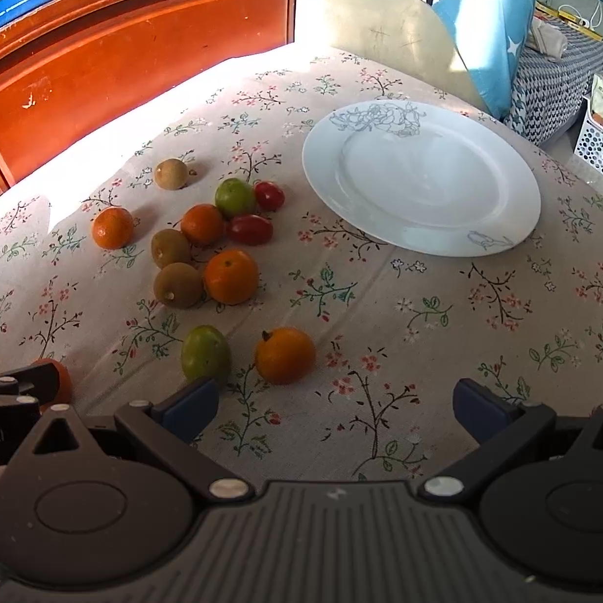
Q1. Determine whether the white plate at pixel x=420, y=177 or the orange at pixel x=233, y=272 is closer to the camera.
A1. orange

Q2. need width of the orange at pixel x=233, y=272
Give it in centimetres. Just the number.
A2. 3.2

